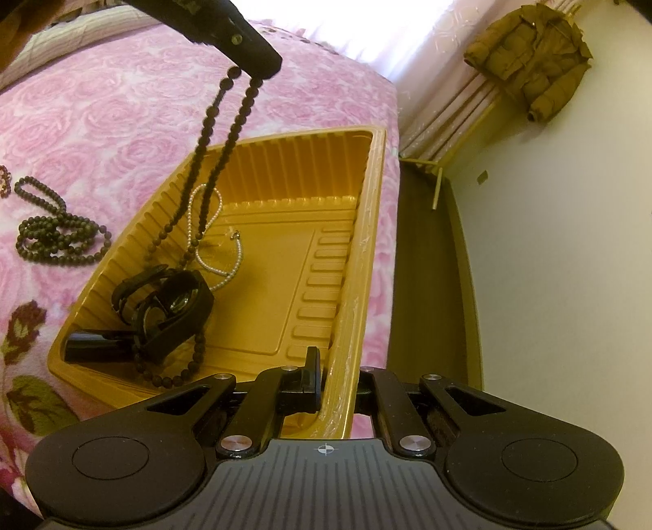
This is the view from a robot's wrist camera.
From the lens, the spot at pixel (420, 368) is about 114 centimeters away.
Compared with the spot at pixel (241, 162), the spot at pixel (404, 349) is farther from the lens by 87 centimeters.
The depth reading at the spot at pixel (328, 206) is 28 centimeters.
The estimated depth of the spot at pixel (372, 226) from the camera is 16 centimeters.
